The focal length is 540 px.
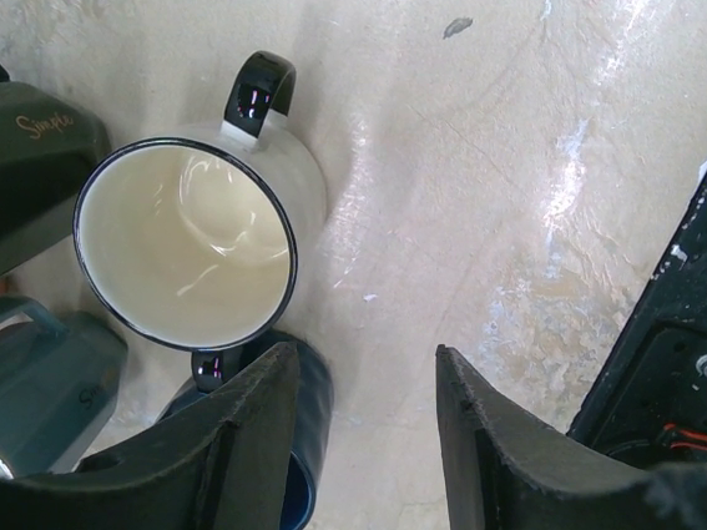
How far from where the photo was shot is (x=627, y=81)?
0.242m

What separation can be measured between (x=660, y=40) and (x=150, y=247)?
9.90 inches

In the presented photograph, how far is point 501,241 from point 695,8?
0.449 feet

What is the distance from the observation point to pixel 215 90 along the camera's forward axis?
27.1cm

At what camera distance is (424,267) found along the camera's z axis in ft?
0.961

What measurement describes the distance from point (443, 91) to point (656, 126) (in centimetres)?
10.5

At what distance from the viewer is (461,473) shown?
0.092m

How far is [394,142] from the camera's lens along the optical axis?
0.269 metres

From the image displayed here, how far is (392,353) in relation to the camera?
1.044 ft

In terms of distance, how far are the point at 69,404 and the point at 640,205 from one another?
0.306 m

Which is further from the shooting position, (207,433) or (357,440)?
(357,440)

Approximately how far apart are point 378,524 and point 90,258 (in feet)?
0.891

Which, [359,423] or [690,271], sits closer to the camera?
[690,271]

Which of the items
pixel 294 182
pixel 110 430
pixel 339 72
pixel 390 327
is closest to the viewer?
pixel 294 182

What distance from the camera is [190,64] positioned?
268 mm

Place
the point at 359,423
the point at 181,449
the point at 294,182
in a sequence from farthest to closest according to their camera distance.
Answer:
the point at 359,423 > the point at 294,182 > the point at 181,449

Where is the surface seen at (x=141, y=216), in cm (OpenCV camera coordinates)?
(-9.3, -2.1, 24.4)

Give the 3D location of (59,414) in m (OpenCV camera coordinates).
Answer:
(-0.142, 0.072, 0.268)

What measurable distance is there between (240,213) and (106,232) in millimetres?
84

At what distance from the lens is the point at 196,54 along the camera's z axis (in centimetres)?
26.5

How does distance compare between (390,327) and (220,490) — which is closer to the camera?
(220,490)

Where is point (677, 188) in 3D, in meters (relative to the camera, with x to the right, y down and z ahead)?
(0.164, -0.038, 0.257)

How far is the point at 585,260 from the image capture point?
0.914ft
